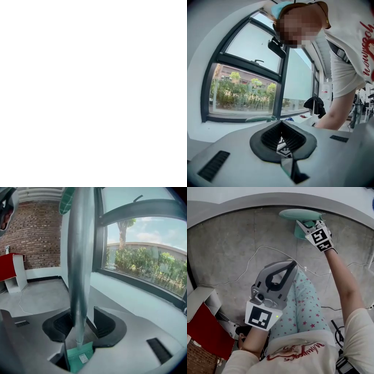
Of the spot at pixel <36, 265> and the spot at pixel <108, 278>, the one farther from the camera is the spot at pixel <36, 265>.
The spot at pixel <118, 275> and the spot at pixel <108, 278> sit about 8.8 cm from each other.
distance from the spot at pixel <36, 265> to the spot at pixel <39, 265> is roughly 8.0 cm
The picture puts the spot at pixel <38, 258> at a depth of 92.7 cm.
The camera sees the spot at pixel <55, 234> at a depth of 97.0 cm.
Looking through the camera, the spot at pixel <40, 237> is about 77.0 cm away.
From the viewpoint of this photo, the spot at pixel <118, 275> is 48.7 cm away.
From the lens, the spot at pixel <39, 265> is about 100.6 cm away.
